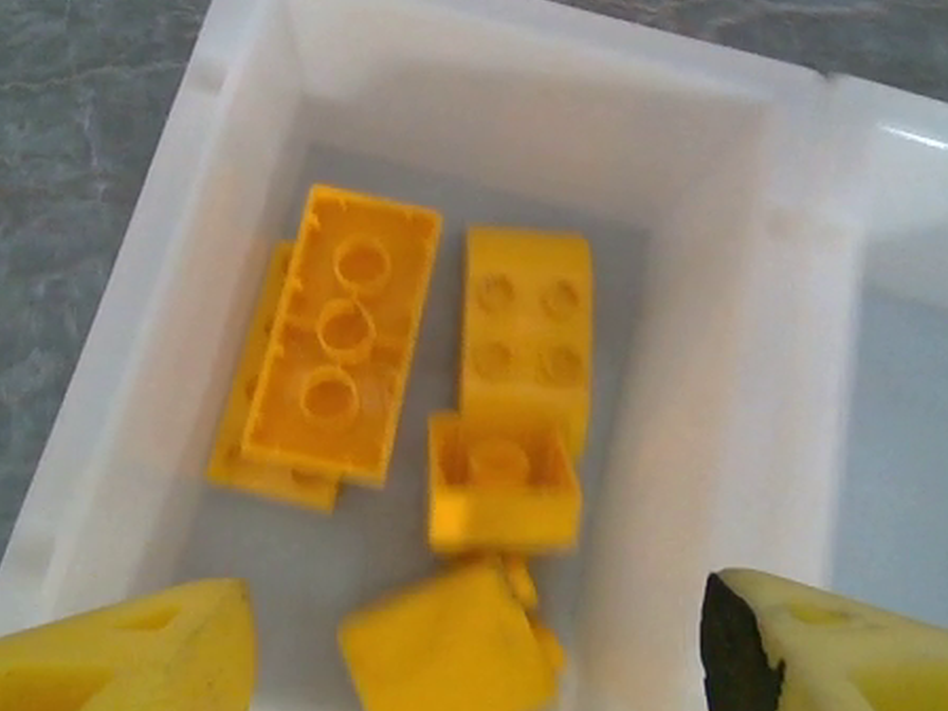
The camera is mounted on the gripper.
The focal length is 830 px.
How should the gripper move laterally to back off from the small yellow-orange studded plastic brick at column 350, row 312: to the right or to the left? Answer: Right.
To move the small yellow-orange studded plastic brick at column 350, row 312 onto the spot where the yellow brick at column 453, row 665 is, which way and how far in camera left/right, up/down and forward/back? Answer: 24 mm to the right, 74 mm down, 21 mm back.
